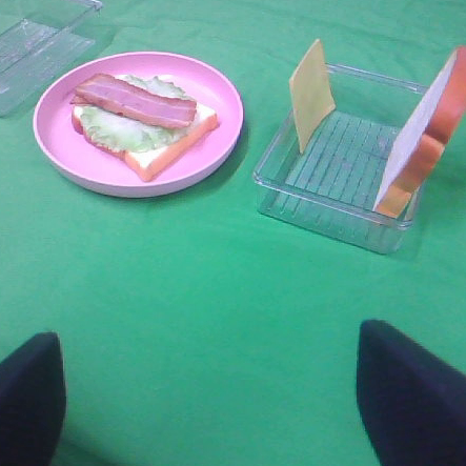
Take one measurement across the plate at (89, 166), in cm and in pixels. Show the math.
True span ~ 20.2 cm
Opposite edges: (33, 124), (241, 124)
Apparent span = 241 - 33 = 208 px
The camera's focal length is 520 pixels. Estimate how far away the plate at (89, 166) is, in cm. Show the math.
Depth = focal length * true span / apparent span = 520 * 20.2 / 208 = 50.5 cm
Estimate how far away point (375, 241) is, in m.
0.44
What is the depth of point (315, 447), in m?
0.34
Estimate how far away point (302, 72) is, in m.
0.50
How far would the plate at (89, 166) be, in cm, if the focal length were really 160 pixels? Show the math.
Depth = focal length * true span / apparent span = 160 * 20.2 / 208 = 15.5 cm
